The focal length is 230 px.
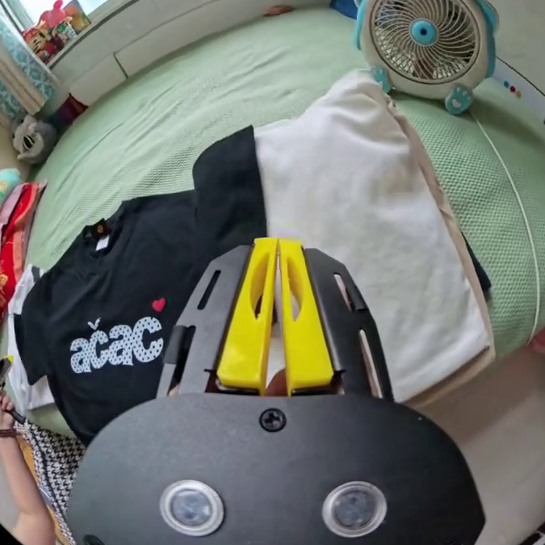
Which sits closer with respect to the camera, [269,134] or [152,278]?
[269,134]

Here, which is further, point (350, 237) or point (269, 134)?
point (269, 134)

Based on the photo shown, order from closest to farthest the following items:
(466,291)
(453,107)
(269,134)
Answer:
(466,291), (269,134), (453,107)

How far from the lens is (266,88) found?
1.492 ft

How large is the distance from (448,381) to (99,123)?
54.80 inches

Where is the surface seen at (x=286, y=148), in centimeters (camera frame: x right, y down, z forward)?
(1.3, -12.6, 21.0)

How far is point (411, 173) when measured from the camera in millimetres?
188

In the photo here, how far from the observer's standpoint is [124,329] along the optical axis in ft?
1.204

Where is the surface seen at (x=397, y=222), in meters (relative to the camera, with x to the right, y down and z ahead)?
(0.113, -0.043, 0.182)

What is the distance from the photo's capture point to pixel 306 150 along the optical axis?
7.98 inches

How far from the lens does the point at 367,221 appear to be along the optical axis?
0.184m

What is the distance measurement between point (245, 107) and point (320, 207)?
0.420m

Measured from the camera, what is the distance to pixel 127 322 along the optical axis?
36.8 cm

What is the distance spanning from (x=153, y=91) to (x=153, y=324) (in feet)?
3.069

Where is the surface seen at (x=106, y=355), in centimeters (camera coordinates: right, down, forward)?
(-32.7, 17.1, 36.4)

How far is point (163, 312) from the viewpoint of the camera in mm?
349

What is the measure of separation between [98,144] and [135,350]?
82.5 cm

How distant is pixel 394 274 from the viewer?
0.591ft

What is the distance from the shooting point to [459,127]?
283mm

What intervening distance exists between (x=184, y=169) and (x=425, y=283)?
471 mm

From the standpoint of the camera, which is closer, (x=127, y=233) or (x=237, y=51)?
(x=127, y=233)

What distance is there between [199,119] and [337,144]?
1.485 ft

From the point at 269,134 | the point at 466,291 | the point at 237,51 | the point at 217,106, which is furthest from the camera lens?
the point at 237,51
